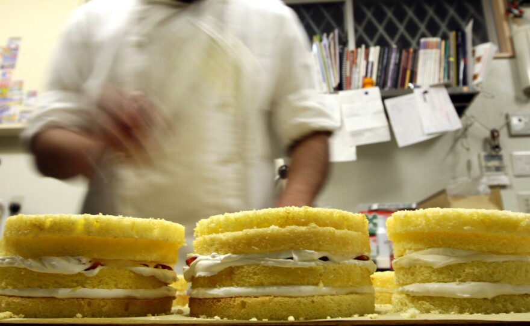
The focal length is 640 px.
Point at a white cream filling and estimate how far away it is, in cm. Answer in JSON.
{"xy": [270, 259], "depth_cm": 61.1}
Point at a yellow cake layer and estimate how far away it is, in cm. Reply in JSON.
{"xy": [285, 307], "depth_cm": 59.9}
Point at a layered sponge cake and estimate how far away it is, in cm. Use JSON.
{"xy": [282, 264], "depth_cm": 60.8}
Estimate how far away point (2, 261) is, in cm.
63.4
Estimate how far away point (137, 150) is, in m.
0.691
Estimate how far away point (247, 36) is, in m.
0.905
